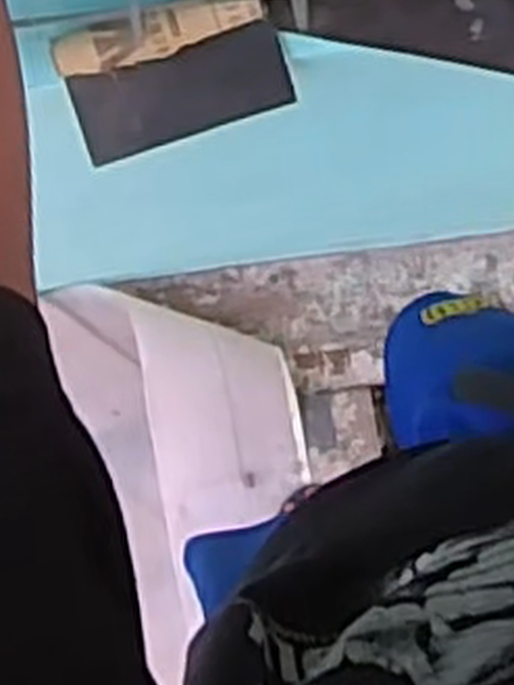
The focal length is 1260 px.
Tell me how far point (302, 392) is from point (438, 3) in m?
0.828

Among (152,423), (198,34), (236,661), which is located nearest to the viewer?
(236,661)

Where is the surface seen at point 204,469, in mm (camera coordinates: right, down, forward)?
(-63, 153, 1533)

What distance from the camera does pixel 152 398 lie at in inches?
59.50

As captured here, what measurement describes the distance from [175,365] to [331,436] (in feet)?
0.715

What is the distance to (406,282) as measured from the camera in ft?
5.264

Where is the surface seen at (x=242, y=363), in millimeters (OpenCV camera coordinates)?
(-18, 25, 1525)

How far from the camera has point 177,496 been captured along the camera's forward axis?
1538mm

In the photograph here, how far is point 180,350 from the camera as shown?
1509mm

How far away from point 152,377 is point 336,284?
273 millimetres

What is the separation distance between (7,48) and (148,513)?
1360mm

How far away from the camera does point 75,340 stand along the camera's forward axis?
1.546 m

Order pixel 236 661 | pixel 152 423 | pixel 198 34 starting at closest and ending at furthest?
pixel 236 661
pixel 198 34
pixel 152 423

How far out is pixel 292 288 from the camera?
1613 mm

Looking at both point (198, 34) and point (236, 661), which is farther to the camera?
point (198, 34)

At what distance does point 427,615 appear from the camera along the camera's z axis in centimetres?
37.5

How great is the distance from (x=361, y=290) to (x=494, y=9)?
0.806m

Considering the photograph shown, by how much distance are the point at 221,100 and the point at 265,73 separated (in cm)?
3.3

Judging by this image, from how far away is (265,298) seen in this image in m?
1.609

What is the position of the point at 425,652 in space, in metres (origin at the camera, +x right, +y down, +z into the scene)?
(0.046, 0.085, 0.350)

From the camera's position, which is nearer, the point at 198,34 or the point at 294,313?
the point at 198,34

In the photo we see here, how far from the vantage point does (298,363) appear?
5.219 feet

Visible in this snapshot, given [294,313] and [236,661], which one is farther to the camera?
[294,313]
